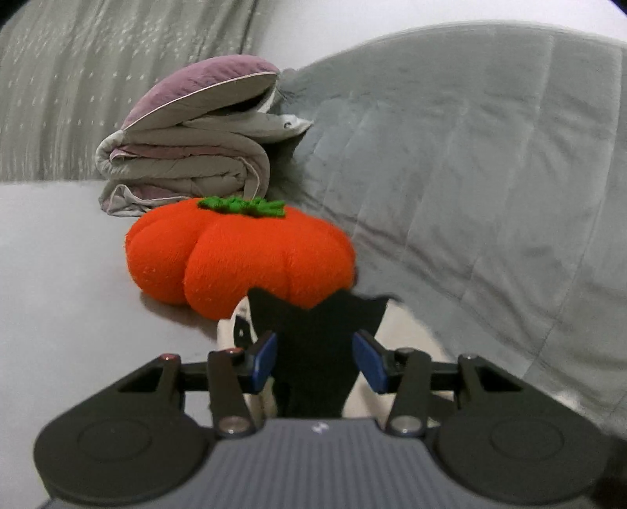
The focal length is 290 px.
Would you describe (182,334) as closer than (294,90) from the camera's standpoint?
Yes

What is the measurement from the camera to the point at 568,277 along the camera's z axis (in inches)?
10.05

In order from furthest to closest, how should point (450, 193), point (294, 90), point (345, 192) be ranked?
point (294, 90) > point (345, 192) > point (450, 193)

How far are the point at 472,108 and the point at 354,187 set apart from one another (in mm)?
302

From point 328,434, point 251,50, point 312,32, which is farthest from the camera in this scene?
point 251,50

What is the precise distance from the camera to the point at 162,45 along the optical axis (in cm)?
142.6

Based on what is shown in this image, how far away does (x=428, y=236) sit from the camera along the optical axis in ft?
1.454

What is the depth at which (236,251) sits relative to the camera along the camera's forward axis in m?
0.330

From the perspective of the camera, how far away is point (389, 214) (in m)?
0.520

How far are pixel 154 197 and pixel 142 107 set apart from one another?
25.5cm

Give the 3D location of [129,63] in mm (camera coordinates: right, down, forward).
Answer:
(-1381, -1501, 1366)

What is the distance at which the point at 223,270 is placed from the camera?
317 millimetres

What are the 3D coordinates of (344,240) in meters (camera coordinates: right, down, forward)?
(0.039, -0.050, 0.479)

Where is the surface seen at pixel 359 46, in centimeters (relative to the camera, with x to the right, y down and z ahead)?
(12.7, -74.0, 74.9)

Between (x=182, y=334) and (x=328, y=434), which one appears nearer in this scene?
(x=328, y=434)

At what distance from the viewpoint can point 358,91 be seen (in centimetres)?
70.1

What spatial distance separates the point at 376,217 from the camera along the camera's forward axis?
0.546 metres

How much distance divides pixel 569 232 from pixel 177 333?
50.5 centimetres

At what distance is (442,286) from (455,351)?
115 millimetres

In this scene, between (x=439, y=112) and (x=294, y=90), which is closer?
(x=439, y=112)

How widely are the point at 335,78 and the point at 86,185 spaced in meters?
1.048

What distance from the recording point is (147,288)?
333 millimetres

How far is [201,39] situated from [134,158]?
1.751 m
